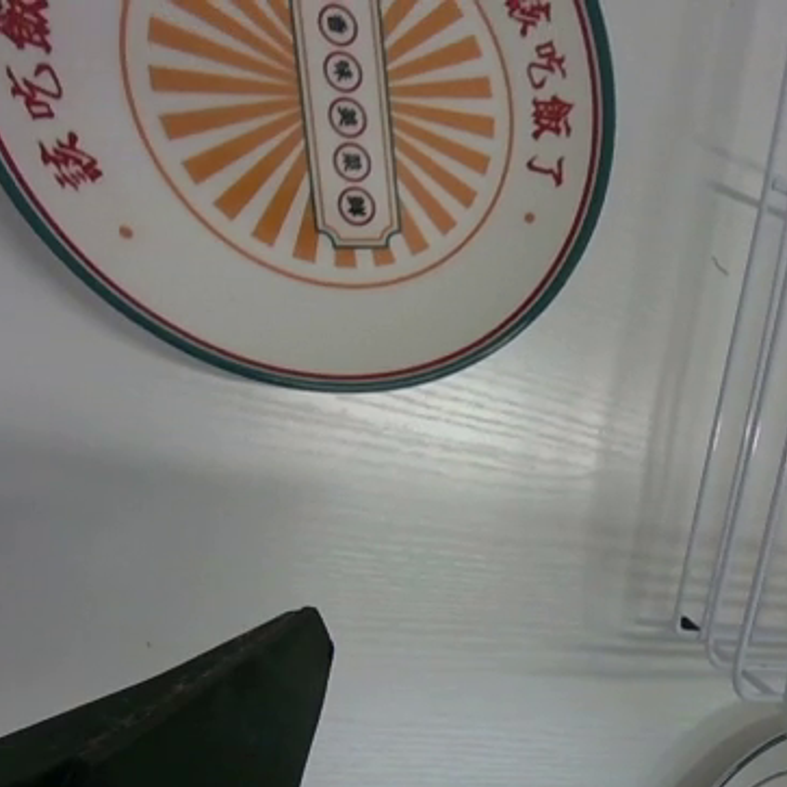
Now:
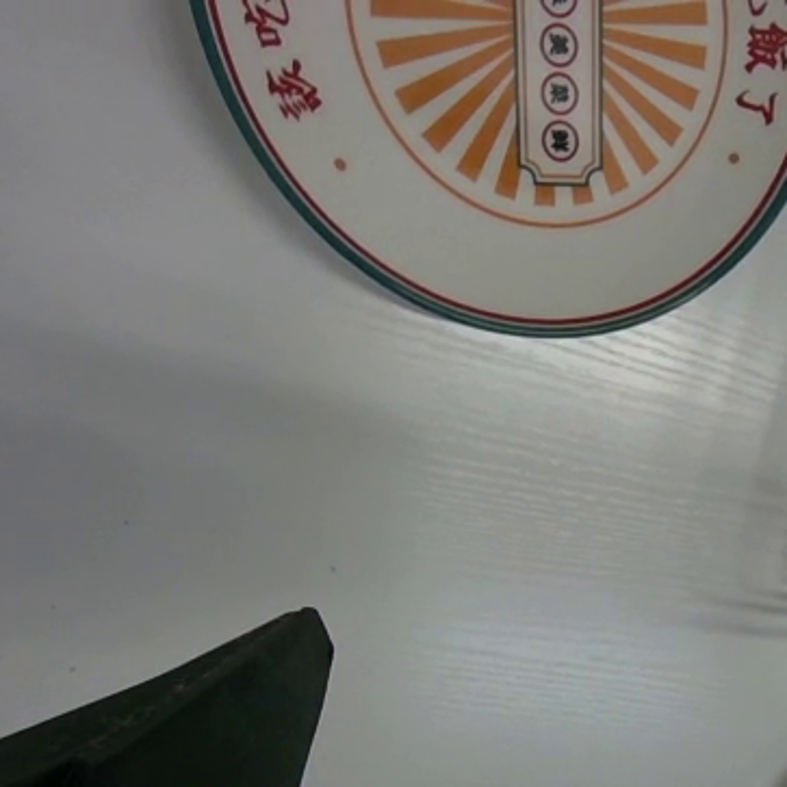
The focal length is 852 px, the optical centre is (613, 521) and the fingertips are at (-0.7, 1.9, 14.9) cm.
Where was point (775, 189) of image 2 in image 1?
[570, 244]
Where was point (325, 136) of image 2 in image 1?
[108, 205]
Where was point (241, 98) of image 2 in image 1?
[10, 167]
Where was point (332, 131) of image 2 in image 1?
[115, 200]
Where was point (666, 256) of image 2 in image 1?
[471, 310]
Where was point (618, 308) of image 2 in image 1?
[427, 361]
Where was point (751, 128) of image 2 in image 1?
[543, 190]
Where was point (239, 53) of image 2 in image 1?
[6, 124]
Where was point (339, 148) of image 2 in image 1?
[123, 217]
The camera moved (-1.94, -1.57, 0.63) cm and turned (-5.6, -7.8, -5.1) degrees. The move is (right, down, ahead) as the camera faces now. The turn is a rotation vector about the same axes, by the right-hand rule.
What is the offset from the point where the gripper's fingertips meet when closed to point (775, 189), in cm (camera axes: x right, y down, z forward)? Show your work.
Match in image 1: (570, 244)
Lens distortion: small
Without the rotation = (570, 244) rotated by (5.6, 7.8, 5.1) degrees = (716, 149)
Shift in x = 716 − 775 = -59 px
Pixels from centre = 716 − 613 = 103 px
Depth = (focal length × move right − pixels from centre × move ahead) / shift = (852 × (-1.94) − 103 × 0.63) / (-59) = (-1652.88 − 64.89) / (-59) = -1717.77 / (-59) = 29.1 cm
Right of the camera = (x − centre x) × depth / focal length = (775 − 613) × 29.1 / 852 = 5.5 cm
Down from the camera = (y − centre y) × depth / focal length = (189 − 521) × 29.1 / 852 = -11.3 cm
Offset = (right, down, depth) − fingertips = (5.5, -11.3, 29.1) − (-0.7, 1.9, 14.9) = (6.2, -13.2, 14.2) cm
Would the fingertips close on that exact spot? no
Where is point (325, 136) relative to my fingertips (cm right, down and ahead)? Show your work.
Match in image 1: (108, 205)
Lens distortion: small
Without the rotation = (108, 205) rotated by (5.6, 7.8, 5.1) degrees = (268, 93)
Shift in x = 268 − 325 = -57 px
Pixels from centre = 268 − 613 = -345 px
Depth = (focal length × move right − pixels from centre × move ahead) / shift = (852 × (-1.94) − (-345) × 0.63) / (-57) = (-1652.88 − (-217.35)) / (-57) = -1435.53 / (-57) = 25.2 cm
Right of the camera ≈ -8.6 cm
Down from the camera ≈ -11.5 cm
Offset = (right, down, depth) − fingertips = (-8.6, -11.5, 25.2) − (-0.7, 1.9, 14.9) = (-7.9, -13.4, 10.3) cm
Would the fingertips close on that exact spot? no
